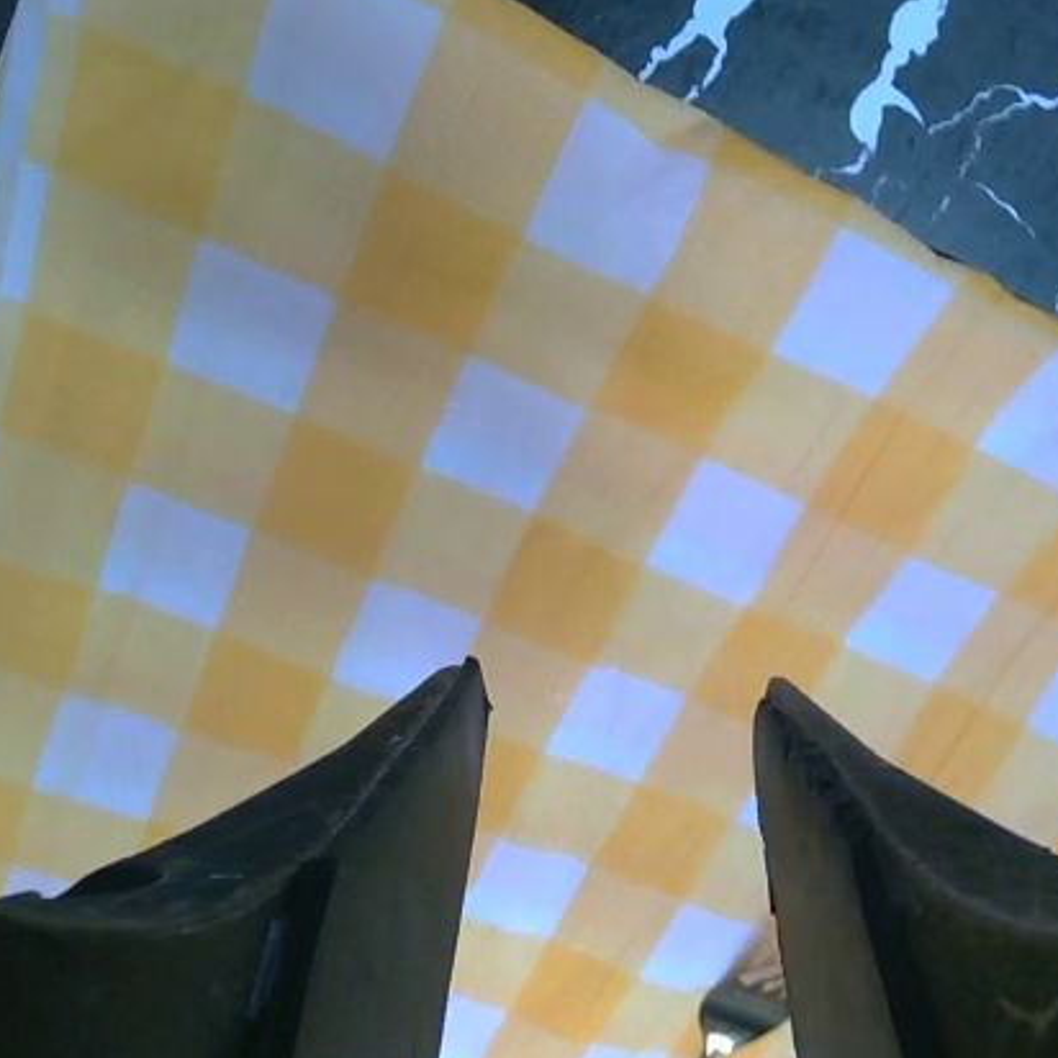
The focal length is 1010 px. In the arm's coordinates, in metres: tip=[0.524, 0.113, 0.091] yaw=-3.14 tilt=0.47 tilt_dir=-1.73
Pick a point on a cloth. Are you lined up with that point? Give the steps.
Cloth: at (383, 345)
Spot straight below the gripper: (596, 525)
Offset right in the picture ~ -0.040 m
Offset up in the picture ~ 0.038 m
Picture right, in the arm's axes = (cos(yaw), sin(yaw)) = (cos(-3.14), sin(-3.14)) = (-1.000, -0.002)
Picture up, in the arm's axes = (-sin(yaw), cos(yaw)) = (0.002, -1.000)
Move = offset right * picture right + offset up * picture up = -0.040 * (-1.000, -0.002) + 0.038 * (0.002, -1.000) = (0.040, -0.038) m
Goal = tip + move = (0.524, 0.113) + (0.040, -0.038) = (0.564, 0.075) m
Distance to move = sqrt(0.040**2 + (-0.038)**2) = 0.055 m
Lined up (within 0.02 m)? 0.055 >= 0.02, so no
